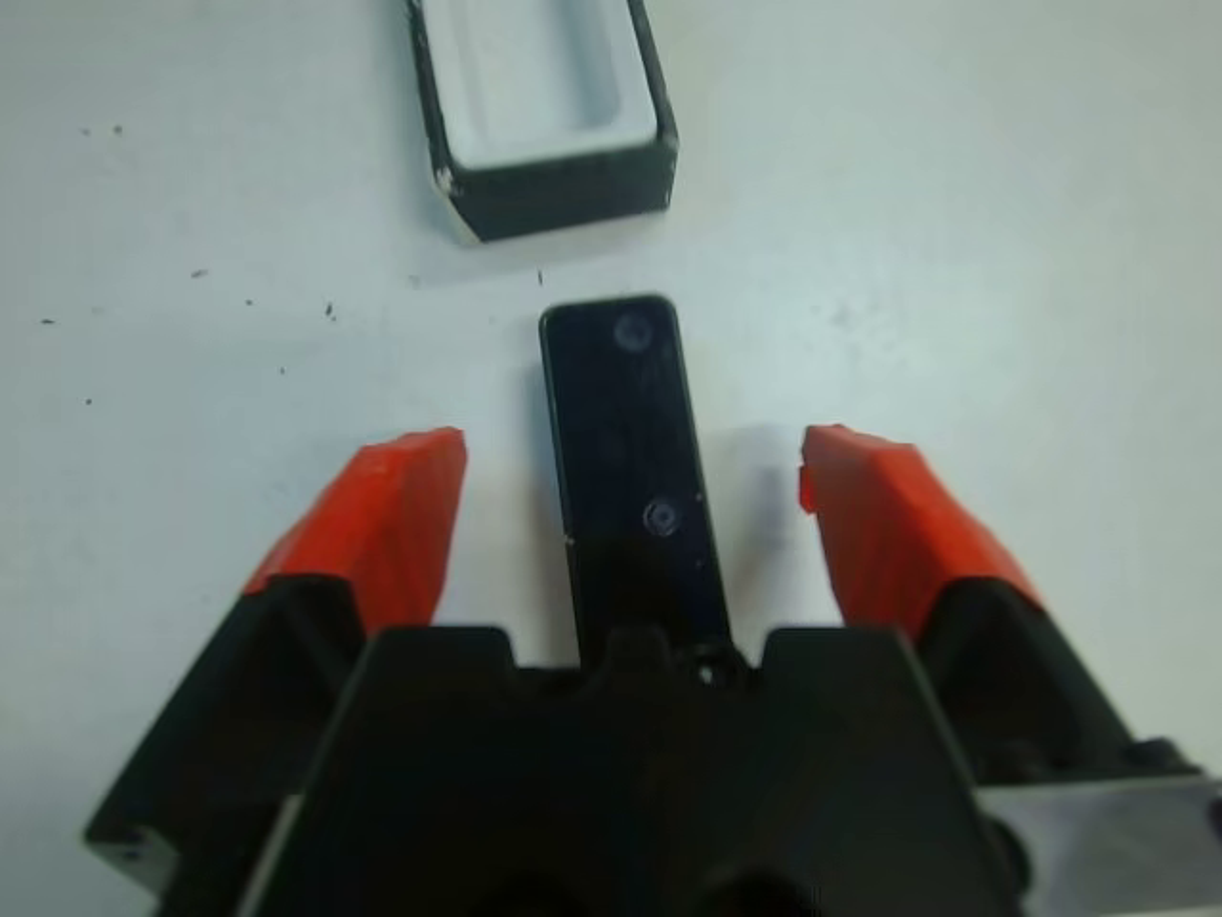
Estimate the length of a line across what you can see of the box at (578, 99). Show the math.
Real size ~ 4.9 cm
Edge pixels: (424, 125), (665, 86)
Size in the image = sqrt((665 - 424)**2 + (125 - 86)**2) = 244 px
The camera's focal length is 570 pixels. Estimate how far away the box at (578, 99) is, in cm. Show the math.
Distance = focal length * real size / size in the image = 570 * 4.9 / 244 = 11.4 cm
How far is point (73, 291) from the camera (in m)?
0.126
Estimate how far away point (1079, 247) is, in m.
0.136
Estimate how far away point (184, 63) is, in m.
0.137
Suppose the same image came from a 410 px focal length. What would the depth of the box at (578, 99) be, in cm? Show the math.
Distance = focal length * real size / size in the image = 410 * 4.9 / 244 = 8.2 cm
